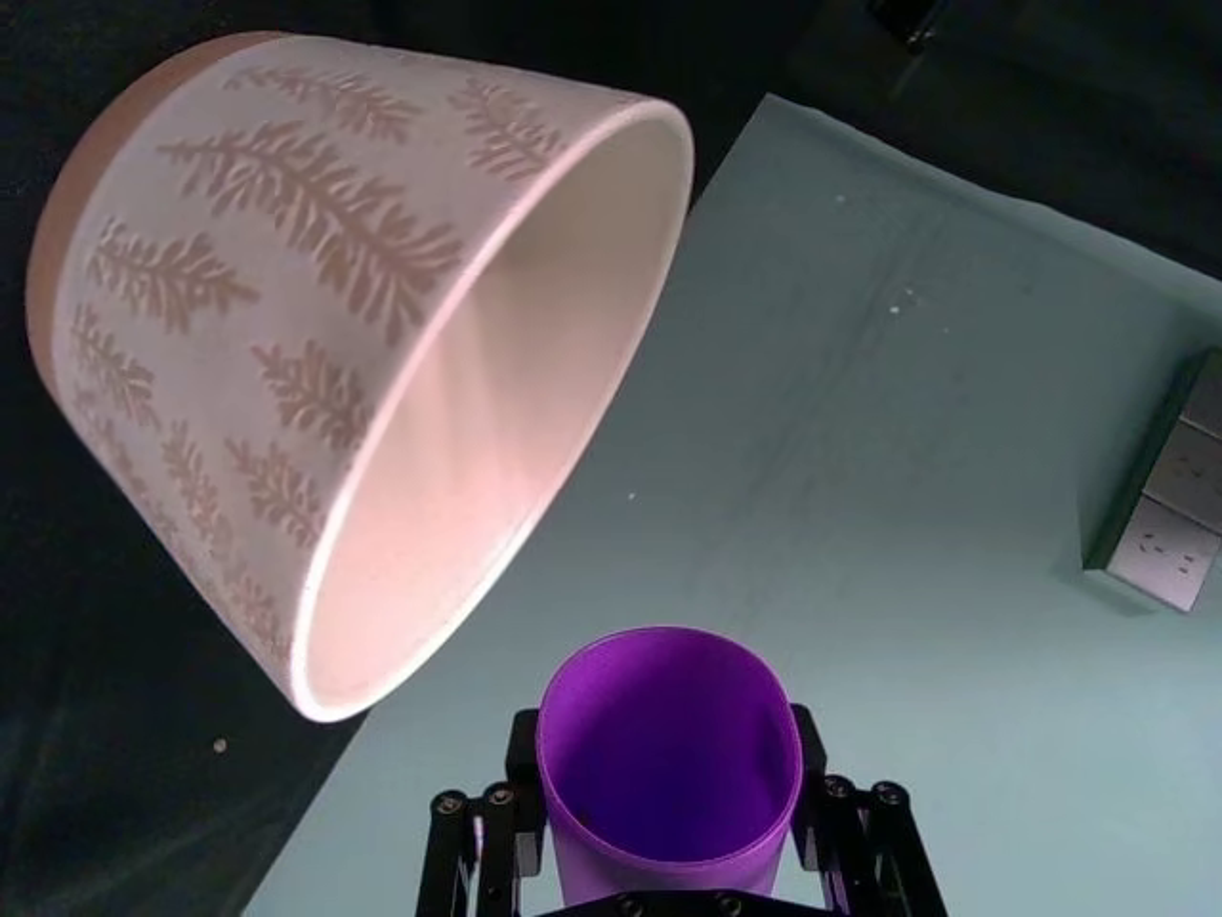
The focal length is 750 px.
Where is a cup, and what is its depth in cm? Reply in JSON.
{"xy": [346, 281], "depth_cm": 9.5}
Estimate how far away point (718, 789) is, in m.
0.17
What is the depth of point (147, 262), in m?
0.11
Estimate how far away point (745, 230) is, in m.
0.85
